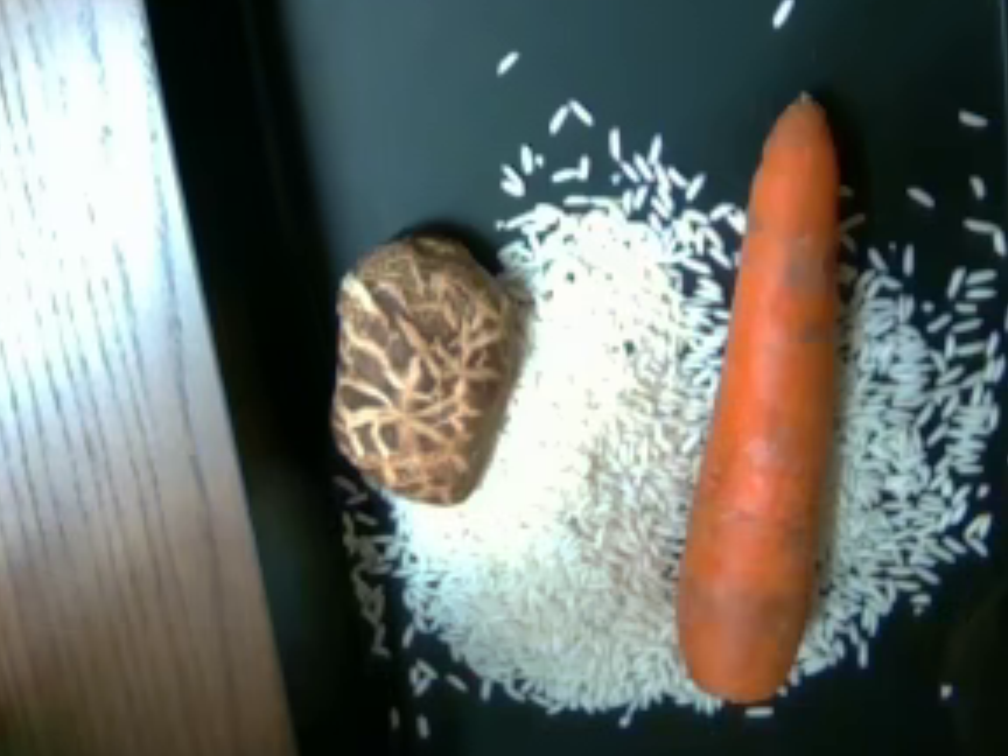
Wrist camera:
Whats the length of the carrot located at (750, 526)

13.3 cm

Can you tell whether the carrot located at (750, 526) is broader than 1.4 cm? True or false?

True

